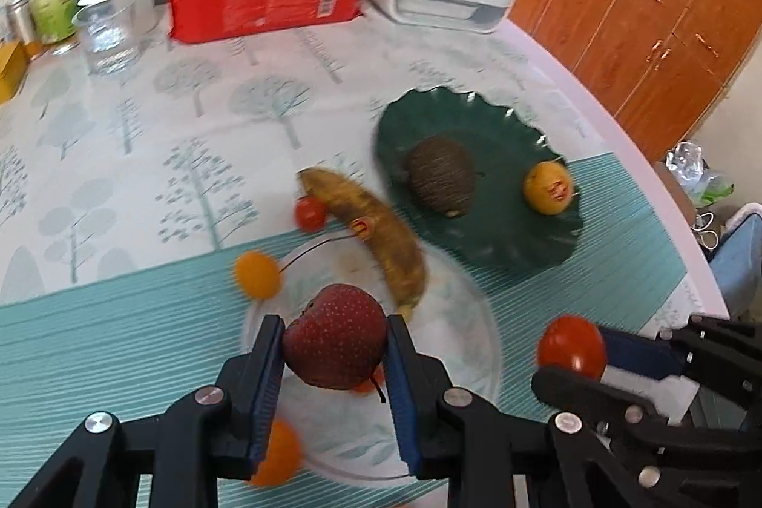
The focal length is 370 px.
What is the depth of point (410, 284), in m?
0.27
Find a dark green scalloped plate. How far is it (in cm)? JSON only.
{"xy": [499, 234], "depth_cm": 32.5}
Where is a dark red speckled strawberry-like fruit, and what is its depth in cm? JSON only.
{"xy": [334, 346], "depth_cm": 10.0}
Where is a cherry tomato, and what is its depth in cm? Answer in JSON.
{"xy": [572, 343], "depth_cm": 12.0}
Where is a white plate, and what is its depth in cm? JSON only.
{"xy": [347, 436], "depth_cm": 22.7}
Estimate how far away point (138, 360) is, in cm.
23.2
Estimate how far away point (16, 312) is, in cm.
22.6
